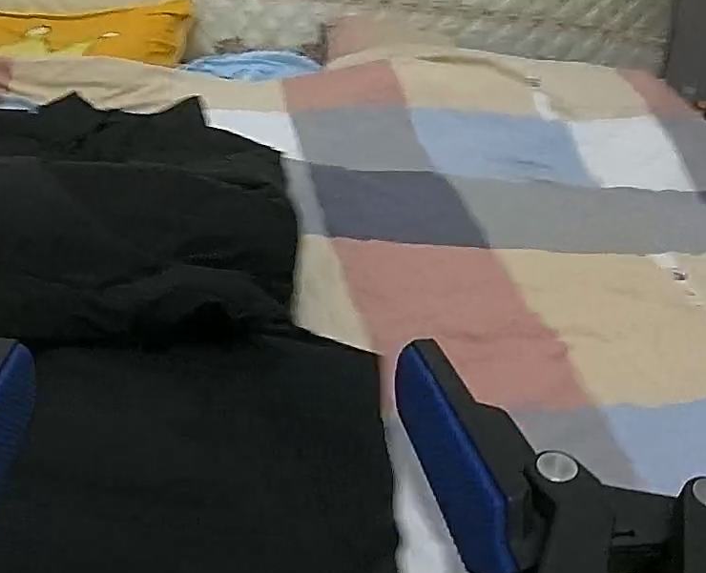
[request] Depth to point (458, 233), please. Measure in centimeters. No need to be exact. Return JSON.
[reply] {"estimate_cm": 63}
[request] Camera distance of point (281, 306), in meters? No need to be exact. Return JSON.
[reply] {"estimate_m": 0.39}
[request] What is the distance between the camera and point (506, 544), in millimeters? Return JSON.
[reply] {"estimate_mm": 72}
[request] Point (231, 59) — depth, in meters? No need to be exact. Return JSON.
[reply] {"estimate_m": 1.00}
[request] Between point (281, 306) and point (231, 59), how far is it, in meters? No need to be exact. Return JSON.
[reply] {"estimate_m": 0.76}
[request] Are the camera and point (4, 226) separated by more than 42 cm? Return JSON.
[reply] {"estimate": false}
